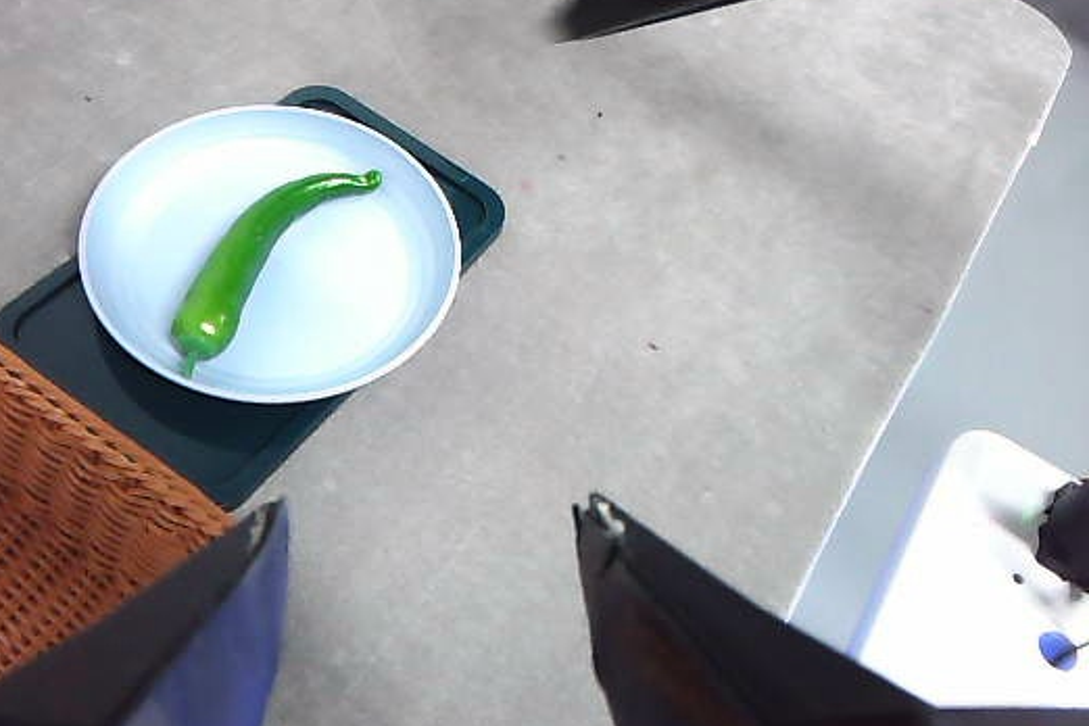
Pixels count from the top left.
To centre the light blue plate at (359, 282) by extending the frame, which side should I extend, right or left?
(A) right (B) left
B
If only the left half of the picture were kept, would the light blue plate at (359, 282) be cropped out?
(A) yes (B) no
B
